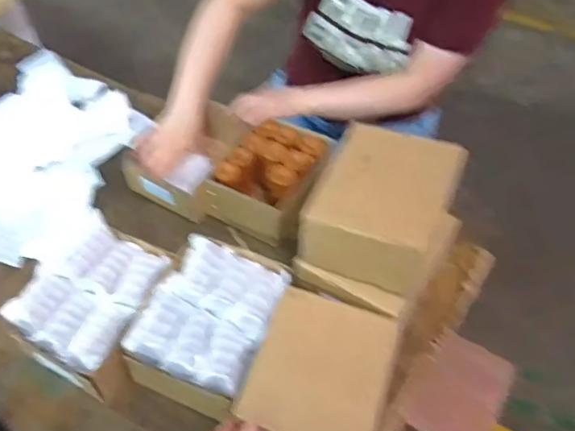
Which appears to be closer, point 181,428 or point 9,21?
point 181,428

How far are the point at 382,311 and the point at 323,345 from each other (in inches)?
4.13

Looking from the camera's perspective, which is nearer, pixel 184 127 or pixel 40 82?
pixel 184 127

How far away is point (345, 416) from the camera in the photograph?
0.591m

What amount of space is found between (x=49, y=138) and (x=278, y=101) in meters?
0.433

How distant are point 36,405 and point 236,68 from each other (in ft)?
5.204

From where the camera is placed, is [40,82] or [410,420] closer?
[40,82]

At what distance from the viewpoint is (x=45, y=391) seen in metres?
0.686

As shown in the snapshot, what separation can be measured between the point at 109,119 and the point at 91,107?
0.176ft

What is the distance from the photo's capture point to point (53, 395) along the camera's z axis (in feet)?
2.239

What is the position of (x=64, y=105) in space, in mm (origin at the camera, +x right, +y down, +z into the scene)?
(-442, -218, 969)

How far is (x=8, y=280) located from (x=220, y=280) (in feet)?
1.186

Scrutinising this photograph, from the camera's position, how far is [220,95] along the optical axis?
6.801 feet

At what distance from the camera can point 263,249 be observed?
0.868m

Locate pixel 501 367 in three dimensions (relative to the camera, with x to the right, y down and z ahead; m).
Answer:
(0.486, 0.360, 1.356)

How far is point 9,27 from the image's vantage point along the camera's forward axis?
194.4 cm

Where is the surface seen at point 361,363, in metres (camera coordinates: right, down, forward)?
(0.078, 0.170, 0.625)

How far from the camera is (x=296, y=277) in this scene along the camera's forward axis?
728 millimetres

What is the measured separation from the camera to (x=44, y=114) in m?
0.953

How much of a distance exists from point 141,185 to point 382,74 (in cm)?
47.7

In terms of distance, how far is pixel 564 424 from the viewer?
5.219 feet

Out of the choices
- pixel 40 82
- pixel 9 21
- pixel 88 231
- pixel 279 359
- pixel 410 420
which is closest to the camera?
pixel 279 359

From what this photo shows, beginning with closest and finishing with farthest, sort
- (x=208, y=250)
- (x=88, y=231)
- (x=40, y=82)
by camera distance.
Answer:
(x=208, y=250), (x=88, y=231), (x=40, y=82)
